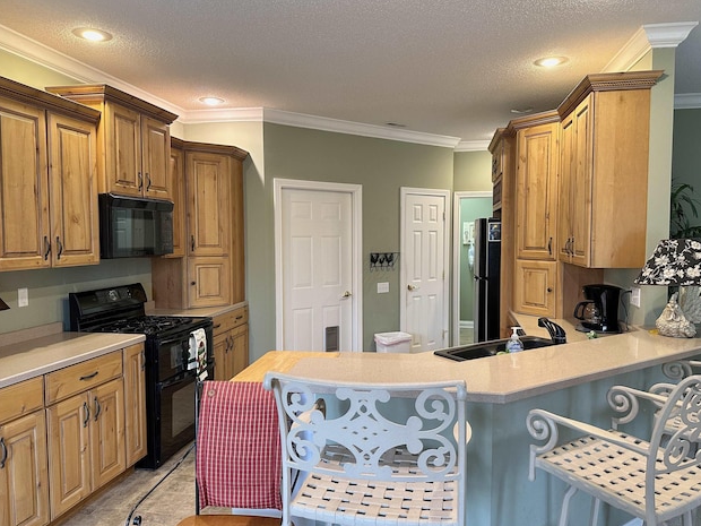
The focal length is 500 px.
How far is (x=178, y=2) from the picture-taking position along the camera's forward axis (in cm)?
243

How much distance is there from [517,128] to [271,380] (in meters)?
3.11

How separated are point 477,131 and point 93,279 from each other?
401 cm

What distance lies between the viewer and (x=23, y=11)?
2.53 metres

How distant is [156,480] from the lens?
3.03 metres

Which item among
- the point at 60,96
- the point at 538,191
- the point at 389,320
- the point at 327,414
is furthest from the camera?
the point at 389,320

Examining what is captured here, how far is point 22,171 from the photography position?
256 centimetres

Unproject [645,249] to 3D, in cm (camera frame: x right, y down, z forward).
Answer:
(158, -7, 268)

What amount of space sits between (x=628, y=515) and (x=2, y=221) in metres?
3.24

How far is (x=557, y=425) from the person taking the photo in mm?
1946

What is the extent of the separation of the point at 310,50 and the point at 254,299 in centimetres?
239

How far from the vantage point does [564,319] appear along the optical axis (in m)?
3.50

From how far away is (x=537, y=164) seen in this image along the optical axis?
3578 mm

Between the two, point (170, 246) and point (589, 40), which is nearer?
point (589, 40)

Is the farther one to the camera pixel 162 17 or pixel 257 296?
pixel 257 296

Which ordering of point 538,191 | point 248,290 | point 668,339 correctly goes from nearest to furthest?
point 668,339
point 538,191
point 248,290

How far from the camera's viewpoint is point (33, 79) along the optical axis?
9.89 ft

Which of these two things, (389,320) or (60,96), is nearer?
(60,96)

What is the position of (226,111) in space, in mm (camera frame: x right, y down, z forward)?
(-1124, -1376, 4574)

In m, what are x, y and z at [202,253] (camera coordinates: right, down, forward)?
(-1.25, -0.08, 4.25)

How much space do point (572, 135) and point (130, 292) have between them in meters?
3.21

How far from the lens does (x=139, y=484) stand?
2.99 metres

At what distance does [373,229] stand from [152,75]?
2.64 meters
